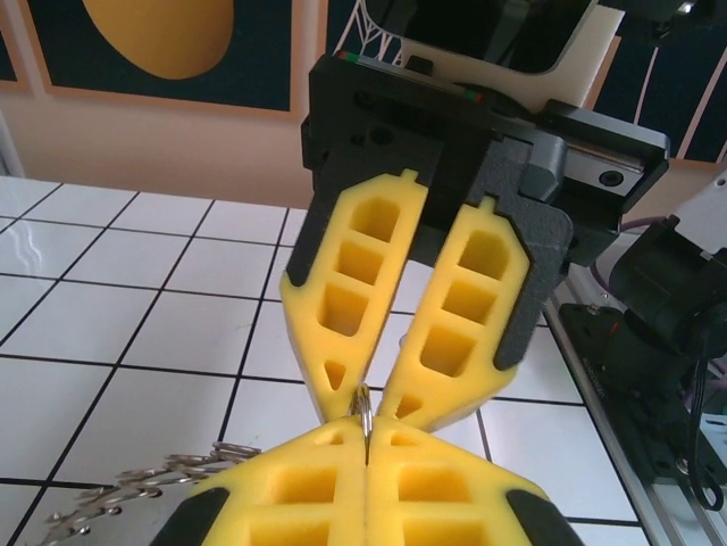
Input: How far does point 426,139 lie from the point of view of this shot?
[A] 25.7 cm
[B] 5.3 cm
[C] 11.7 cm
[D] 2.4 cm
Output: C
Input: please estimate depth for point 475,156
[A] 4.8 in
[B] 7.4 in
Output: A
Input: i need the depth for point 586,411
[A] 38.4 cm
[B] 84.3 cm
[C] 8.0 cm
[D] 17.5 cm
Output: A
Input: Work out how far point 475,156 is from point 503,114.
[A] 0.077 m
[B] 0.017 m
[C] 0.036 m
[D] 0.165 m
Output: B
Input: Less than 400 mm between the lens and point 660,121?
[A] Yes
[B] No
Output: B
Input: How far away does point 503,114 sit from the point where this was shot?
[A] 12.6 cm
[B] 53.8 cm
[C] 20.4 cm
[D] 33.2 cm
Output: A
